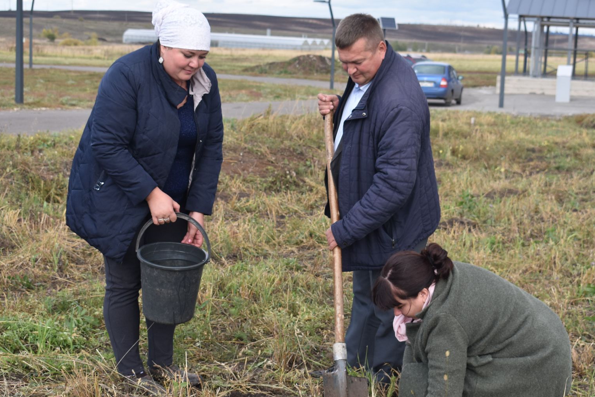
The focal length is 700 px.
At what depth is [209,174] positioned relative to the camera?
336cm

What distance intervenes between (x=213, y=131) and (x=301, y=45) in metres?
70.0

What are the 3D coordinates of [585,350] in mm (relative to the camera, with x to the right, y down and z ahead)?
(1548, 814, 3762)

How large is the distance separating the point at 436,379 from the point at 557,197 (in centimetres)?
563

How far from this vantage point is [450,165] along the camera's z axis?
377 inches

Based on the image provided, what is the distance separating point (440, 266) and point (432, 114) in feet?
42.2

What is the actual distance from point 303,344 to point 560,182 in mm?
5305

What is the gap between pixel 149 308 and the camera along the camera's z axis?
122 inches

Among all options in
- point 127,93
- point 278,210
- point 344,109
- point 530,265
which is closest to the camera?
point 127,93

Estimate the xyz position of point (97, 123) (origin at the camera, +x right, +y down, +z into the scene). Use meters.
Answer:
(-0.82, -0.31, 2.87)

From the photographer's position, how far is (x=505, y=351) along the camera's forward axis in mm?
2625

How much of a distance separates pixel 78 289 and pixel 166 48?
227cm

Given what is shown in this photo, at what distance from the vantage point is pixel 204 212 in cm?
334

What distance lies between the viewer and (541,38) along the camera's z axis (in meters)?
25.8

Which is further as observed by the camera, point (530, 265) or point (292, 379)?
point (530, 265)

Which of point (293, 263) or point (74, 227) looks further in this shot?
point (293, 263)

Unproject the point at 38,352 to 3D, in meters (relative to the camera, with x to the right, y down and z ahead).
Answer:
(-1.31, 0.78, 3.56)

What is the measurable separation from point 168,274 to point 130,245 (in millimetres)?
231

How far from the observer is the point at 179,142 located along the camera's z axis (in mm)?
3157

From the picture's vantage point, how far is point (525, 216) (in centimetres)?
662

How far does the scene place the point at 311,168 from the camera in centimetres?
851

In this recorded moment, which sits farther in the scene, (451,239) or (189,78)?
(451,239)

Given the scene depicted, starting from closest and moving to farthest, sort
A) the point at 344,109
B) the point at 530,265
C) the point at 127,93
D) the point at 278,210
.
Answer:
the point at 127,93
the point at 344,109
the point at 530,265
the point at 278,210
